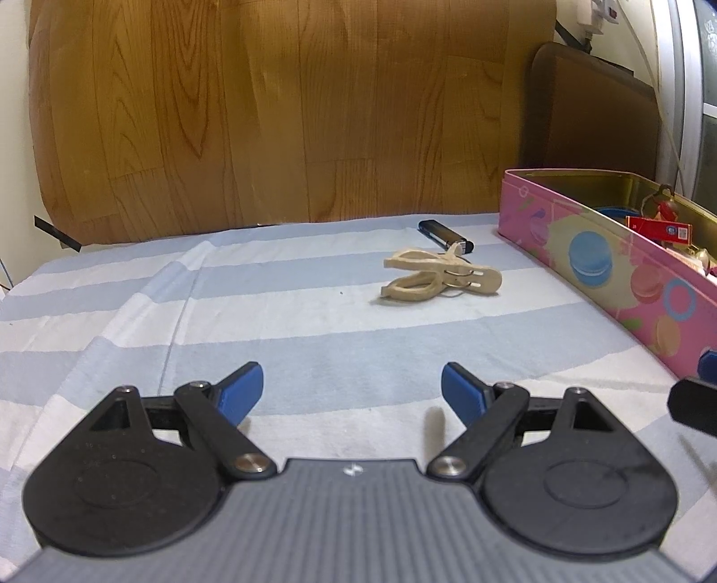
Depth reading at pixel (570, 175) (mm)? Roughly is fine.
348 mm.
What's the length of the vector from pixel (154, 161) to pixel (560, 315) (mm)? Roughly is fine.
452 mm.
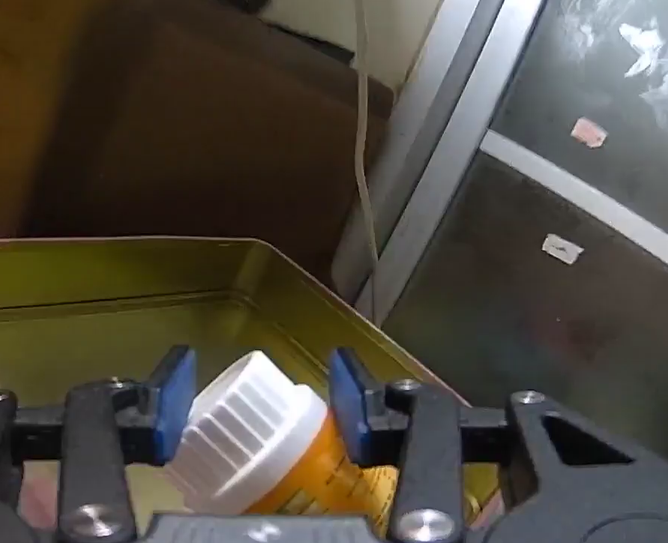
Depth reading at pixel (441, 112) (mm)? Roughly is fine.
617 mm.
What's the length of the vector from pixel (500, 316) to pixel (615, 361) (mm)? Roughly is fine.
150 mm.
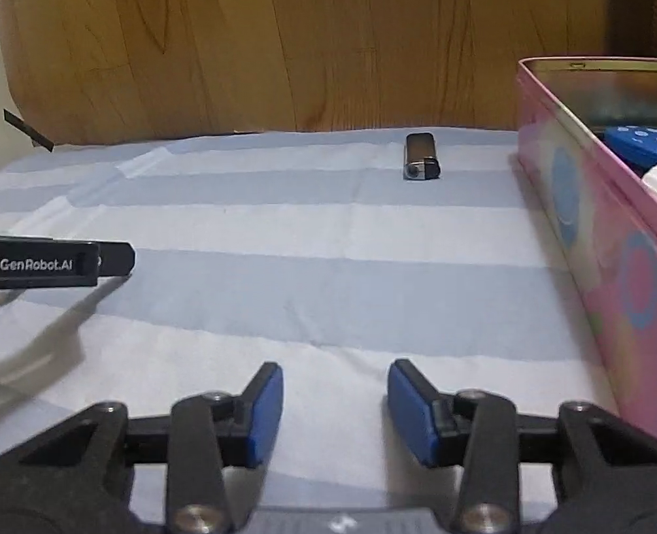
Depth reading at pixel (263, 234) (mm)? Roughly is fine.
269 mm.
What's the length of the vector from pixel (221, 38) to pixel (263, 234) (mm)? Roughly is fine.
265 mm.
